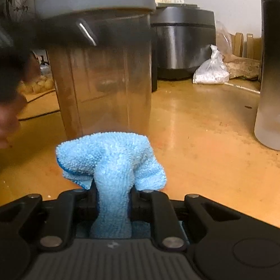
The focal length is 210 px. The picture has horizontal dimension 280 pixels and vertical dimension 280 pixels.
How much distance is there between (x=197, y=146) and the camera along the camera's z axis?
0.27m

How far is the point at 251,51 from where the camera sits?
727mm

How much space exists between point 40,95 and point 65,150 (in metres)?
0.49

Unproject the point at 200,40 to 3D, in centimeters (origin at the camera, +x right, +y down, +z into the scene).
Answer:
(18.0, -27.9, 52.6)

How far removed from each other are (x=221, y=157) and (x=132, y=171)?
0.17 m

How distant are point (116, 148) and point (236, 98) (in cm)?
41.0

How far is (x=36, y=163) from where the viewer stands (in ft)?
0.79

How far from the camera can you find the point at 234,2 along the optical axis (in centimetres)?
71.7

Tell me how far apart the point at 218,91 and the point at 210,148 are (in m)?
0.27

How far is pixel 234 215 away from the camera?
2.85 inches

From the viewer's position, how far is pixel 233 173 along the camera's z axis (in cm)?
21.4

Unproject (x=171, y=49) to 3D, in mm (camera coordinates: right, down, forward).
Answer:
(89, -237, 509)

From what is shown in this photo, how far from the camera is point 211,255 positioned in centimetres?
5.0

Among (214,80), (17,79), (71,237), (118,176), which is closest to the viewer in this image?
(71,237)

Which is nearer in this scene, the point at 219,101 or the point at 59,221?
the point at 59,221

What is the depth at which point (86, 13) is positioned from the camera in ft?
0.36

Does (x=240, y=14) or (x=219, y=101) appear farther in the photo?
(x=240, y=14)
